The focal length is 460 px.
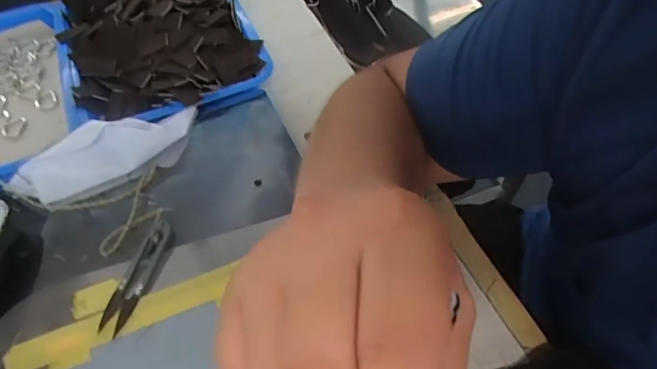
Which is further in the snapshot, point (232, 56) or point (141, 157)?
point (232, 56)

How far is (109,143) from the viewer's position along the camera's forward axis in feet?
1.51

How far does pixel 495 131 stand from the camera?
1.035 ft

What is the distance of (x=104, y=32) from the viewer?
559 millimetres

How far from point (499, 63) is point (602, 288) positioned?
0.16m

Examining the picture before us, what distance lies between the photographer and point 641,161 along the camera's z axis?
0.800 feet

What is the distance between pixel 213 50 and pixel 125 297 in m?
0.30

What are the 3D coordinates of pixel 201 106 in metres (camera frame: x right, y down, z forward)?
(-0.140, -0.086, 0.504)

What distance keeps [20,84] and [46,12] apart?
11.1 cm

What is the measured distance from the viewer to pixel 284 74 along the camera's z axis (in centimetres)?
53.6

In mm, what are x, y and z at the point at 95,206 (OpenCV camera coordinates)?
(-222, 21, 436)

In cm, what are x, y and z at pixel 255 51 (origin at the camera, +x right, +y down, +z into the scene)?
(-8.7, -15.9, 54.5)

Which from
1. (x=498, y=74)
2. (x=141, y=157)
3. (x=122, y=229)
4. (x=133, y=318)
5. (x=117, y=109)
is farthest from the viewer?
(x=117, y=109)

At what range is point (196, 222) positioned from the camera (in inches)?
16.59

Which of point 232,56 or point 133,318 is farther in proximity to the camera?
point 232,56

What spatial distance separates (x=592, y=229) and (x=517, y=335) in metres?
0.14

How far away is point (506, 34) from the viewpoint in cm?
28.7

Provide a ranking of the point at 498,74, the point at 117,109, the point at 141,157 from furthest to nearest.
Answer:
1. the point at 117,109
2. the point at 141,157
3. the point at 498,74

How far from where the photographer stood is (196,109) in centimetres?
50.0

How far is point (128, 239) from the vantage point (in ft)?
1.34

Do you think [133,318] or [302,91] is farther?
[302,91]

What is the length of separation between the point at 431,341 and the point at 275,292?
49mm

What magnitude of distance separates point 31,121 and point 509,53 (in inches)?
20.30
